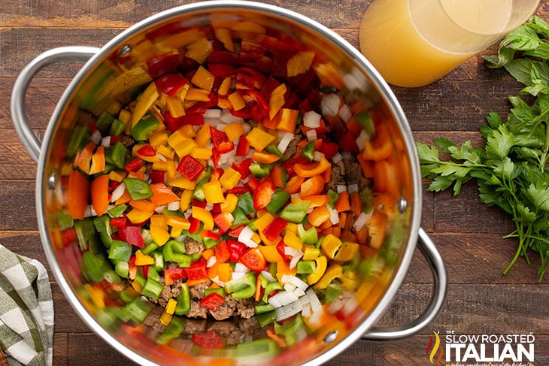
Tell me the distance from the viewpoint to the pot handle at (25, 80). Depth: 21.8 inches.
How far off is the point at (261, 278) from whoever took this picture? Its depth is about 25.6 inches.
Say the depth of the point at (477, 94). Roughly 27.1 inches from the viewpoint.
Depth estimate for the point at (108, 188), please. About 25.4 inches.
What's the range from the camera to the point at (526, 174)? Depth: 26.3 inches.
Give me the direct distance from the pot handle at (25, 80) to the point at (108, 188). 5.0 inches
